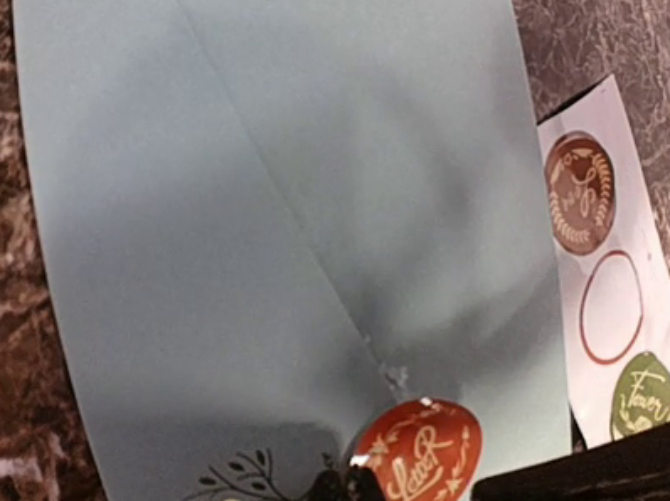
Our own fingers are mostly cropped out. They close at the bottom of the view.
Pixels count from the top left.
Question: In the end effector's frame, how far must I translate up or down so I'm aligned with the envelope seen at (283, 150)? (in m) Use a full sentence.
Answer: The up/down offset of the envelope seen at (283, 150) from the tool axis, in the end effector's frame, is 0.053 m up.

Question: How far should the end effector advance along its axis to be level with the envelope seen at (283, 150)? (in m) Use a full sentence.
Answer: For the fingertips to be even with the envelope seen at (283, 150), the arm must advance 0.028 m.

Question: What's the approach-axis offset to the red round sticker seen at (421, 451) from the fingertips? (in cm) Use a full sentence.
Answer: The gripper's remaining advance to be level with the red round sticker seen at (421, 451) is 0.9 cm.

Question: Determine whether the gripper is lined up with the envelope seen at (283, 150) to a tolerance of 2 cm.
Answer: no

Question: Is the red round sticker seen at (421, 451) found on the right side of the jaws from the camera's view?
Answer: yes

